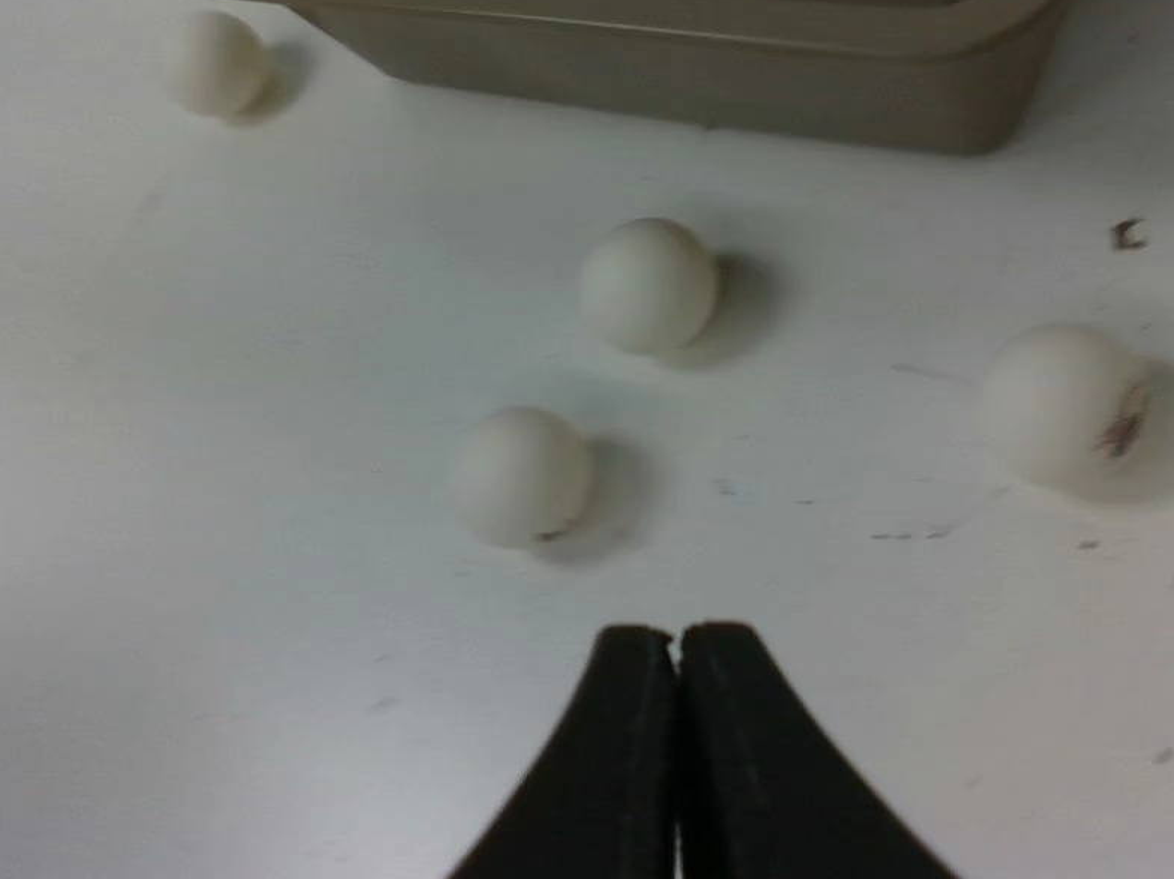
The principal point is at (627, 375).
Q1. position of the table tennis ball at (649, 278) wrt camera, x right, y down, z forward, units mm?
A1. (6, -27, 382)

